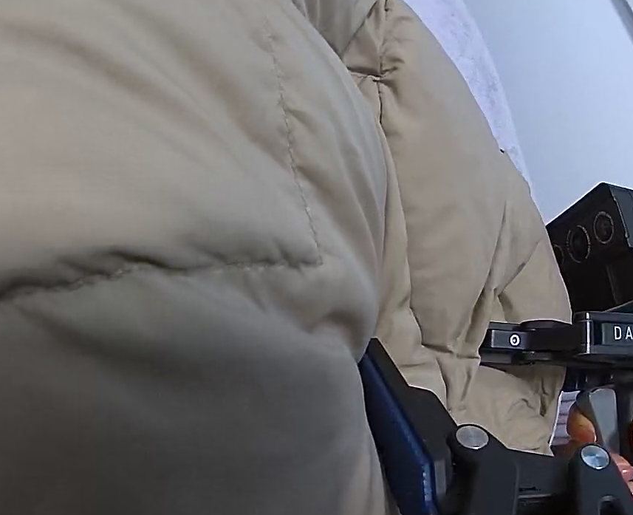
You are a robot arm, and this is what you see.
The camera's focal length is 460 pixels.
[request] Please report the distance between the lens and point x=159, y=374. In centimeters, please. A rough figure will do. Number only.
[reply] 6
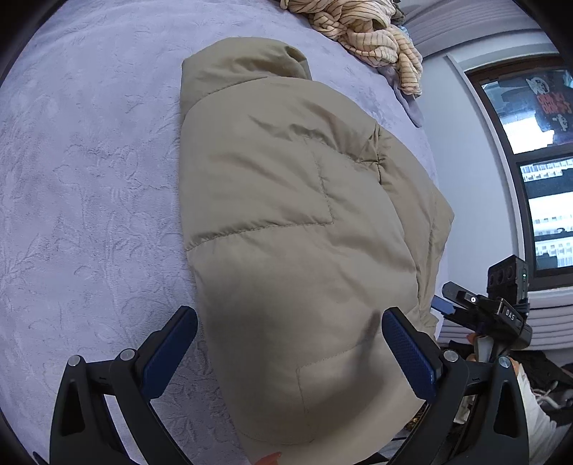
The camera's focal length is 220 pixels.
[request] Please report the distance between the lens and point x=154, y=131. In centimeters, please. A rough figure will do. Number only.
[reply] 15
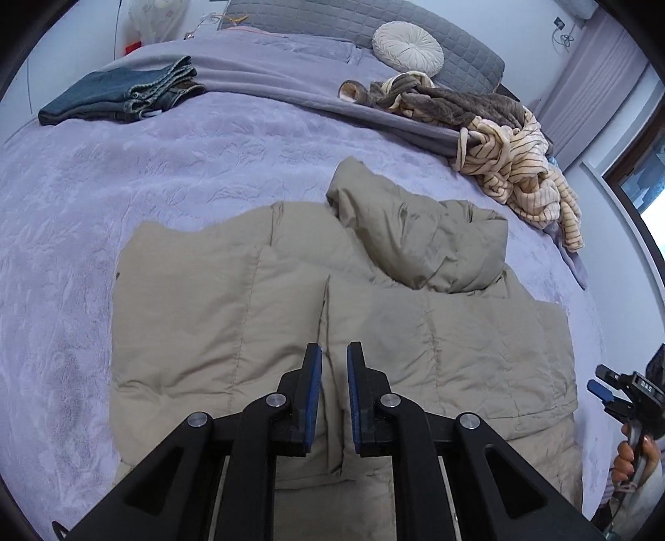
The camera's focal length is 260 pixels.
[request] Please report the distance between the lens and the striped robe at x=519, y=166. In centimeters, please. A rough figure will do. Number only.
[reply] 45
